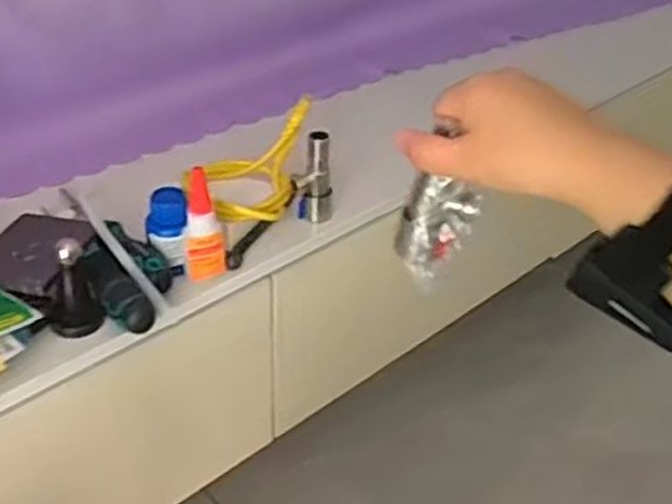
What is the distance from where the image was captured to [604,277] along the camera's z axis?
45.8 cm

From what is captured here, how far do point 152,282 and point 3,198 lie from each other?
0.749 feet

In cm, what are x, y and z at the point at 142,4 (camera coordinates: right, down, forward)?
(-18.6, -23.8, 77.7)

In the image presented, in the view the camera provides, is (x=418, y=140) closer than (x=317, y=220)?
Yes

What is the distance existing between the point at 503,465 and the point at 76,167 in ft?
2.210

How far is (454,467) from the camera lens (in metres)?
1.110

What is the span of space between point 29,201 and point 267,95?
1.007ft

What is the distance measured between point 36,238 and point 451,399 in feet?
2.083

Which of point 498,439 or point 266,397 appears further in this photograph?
point 498,439

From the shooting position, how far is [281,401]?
32.34 inches

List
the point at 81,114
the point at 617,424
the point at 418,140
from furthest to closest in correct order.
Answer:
the point at 617,424 > the point at 81,114 > the point at 418,140

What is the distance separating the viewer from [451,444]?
3.641 feet

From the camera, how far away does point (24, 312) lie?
0.602m

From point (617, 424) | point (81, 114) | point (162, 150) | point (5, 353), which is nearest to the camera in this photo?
point (5, 353)

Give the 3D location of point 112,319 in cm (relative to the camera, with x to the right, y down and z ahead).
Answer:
(-17.2, 5.2, 62.1)

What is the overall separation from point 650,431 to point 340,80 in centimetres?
57.4

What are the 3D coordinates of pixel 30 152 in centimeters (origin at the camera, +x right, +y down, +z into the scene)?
(-29.2, -9.5, 76.8)

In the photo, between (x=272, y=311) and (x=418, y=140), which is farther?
(x=272, y=311)

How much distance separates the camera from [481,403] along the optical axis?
110.4cm

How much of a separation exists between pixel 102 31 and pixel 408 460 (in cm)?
68.5

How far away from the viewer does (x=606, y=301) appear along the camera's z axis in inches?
18.15

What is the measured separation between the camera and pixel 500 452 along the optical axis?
1.100m

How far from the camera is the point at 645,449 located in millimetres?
1026
